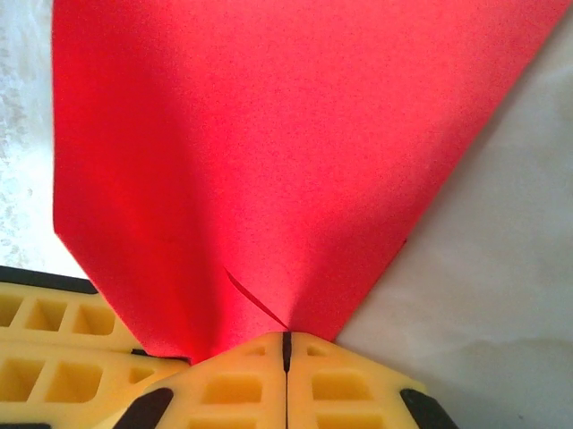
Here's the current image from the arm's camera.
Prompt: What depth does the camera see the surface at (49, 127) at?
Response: approx. 193 millimeters

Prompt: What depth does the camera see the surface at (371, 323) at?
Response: approx. 78 millimeters

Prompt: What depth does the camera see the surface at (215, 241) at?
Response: approx. 97 millimeters

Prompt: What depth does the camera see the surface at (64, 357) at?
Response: approx. 86 millimeters

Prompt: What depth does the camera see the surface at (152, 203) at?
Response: approx. 98 millimeters

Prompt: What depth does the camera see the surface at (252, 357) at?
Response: approx. 76 millimeters

